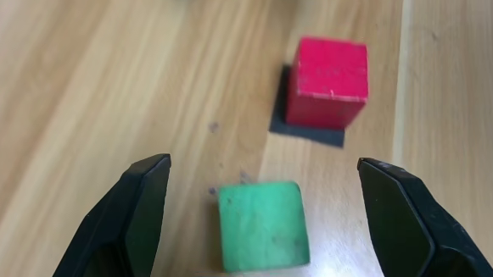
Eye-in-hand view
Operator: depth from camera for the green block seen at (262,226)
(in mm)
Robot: 154 millimeters
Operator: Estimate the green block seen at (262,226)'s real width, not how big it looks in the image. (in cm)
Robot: 3.9 centimeters
